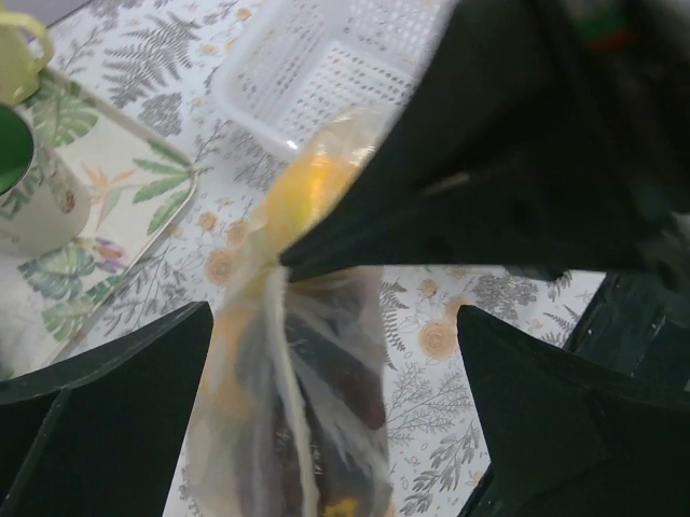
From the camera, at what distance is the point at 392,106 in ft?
1.730

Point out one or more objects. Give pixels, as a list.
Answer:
- bag (313, 409)

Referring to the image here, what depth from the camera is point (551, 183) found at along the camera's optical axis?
0.077m

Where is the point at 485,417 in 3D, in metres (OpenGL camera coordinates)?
(0.043, -0.045, -0.122)

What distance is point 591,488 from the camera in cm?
7.2

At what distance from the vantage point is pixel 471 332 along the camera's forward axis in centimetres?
13.5

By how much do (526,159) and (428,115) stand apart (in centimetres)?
2.4

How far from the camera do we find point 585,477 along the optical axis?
0.241ft

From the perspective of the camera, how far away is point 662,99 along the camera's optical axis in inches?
2.73

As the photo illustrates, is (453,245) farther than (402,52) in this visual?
No

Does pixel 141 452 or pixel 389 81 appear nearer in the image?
pixel 141 452

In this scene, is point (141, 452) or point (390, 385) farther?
point (390, 385)

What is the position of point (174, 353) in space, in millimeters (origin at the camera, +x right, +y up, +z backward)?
(-46, -26, -118)

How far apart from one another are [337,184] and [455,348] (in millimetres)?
331

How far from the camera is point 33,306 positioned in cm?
40.6

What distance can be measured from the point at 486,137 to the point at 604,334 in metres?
0.487

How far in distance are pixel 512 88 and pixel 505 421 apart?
0.264 ft

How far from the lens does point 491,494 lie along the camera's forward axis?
0.412 metres
